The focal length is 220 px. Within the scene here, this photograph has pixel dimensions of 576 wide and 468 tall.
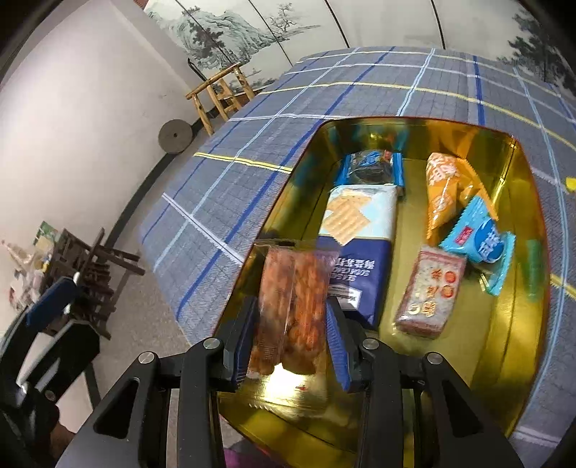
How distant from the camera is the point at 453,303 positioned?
9.3cm

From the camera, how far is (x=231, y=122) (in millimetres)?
422

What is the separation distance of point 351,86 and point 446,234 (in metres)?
0.309

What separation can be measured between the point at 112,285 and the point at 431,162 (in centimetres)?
269.6

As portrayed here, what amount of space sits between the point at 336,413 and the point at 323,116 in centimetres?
33.3

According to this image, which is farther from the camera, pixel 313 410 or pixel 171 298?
pixel 171 298

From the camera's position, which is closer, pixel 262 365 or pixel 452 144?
pixel 262 365

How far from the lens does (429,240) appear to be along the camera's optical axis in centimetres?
12.3

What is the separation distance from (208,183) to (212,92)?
3.721ft

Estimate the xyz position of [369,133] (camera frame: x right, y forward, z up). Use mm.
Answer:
(71, 169, 98)

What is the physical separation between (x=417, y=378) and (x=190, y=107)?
3381 mm

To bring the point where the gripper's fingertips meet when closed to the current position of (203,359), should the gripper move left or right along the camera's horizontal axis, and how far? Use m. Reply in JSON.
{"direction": "left", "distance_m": 0.032}

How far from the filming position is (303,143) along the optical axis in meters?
0.258

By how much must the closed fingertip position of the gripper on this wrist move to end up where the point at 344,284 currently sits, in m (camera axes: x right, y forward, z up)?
(0.034, 0.007, 0.011)

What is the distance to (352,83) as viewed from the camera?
0.972 feet

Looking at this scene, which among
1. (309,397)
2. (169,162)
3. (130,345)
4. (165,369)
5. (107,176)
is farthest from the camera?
(169,162)

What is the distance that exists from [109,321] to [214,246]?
88.77 inches

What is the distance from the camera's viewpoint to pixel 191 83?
2183 millimetres

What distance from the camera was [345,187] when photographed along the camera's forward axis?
0.172 metres

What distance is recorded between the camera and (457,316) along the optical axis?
0.350ft

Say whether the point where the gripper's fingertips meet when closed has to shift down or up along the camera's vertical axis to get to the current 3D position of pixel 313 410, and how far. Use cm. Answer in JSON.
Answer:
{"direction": "down", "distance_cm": 7.6}

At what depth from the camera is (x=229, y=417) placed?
0.095 m

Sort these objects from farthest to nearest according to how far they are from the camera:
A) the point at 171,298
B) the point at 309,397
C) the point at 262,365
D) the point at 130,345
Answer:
the point at 130,345, the point at 171,298, the point at 309,397, the point at 262,365

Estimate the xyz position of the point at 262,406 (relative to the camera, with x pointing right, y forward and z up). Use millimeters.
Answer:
(-20, 130, -118)

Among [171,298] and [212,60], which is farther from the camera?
[212,60]

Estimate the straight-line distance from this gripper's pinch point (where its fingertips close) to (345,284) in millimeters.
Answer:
37

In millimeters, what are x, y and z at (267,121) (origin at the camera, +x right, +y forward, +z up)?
(-38, 340, 212)
